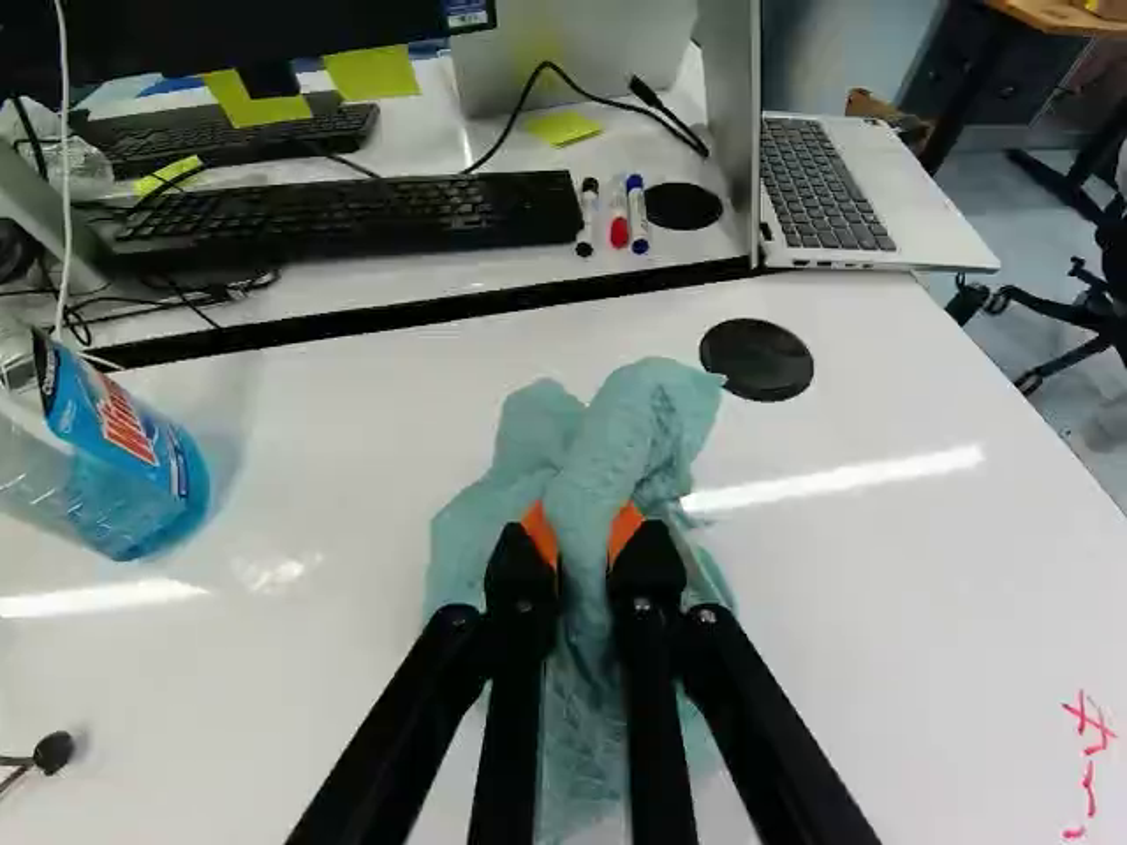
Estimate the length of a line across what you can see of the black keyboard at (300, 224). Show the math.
Physical span ≈ 42.6 cm
Edges: (112, 235), (578, 208)
Span in the image = √((578 − 112)² + (235 − 208)²) = 467 px
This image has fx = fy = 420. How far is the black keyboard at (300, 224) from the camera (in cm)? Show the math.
Depth = focal length × physical span / span in the image = 420 × 42.6 / 467 = 38.3 cm
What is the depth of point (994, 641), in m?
0.228
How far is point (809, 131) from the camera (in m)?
0.516
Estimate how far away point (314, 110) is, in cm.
53.9
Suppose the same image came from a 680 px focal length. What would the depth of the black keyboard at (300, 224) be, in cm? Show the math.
Depth = focal length × physical span / span in the image = 680 × 42.6 / 467 = 62.0 cm
